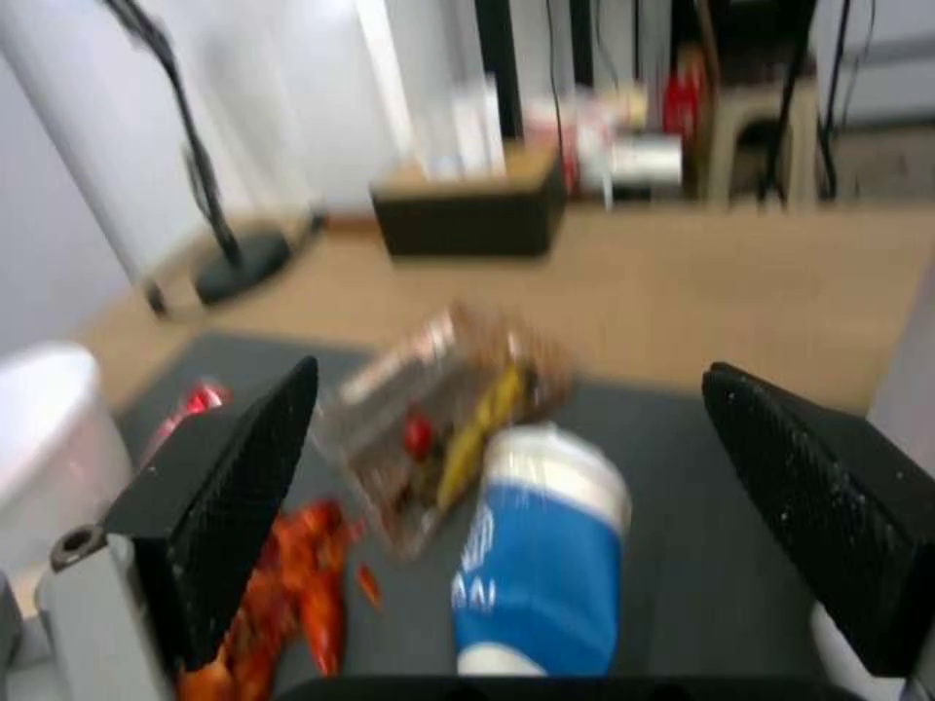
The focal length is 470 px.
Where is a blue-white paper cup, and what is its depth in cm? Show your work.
Position in the image: (537, 580)
Edges: (466, 545), (620, 562)
Apparent size = √((620 − 466)² + (562 − 545)²) = 155 px
Actual size ≈ 8.8 cm
Distance = focal length × actual size / apparent size = 470 × 8.8 / 155 = 26.7 cm
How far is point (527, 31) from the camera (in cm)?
100.3
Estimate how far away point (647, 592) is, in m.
0.294
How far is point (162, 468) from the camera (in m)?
0.082
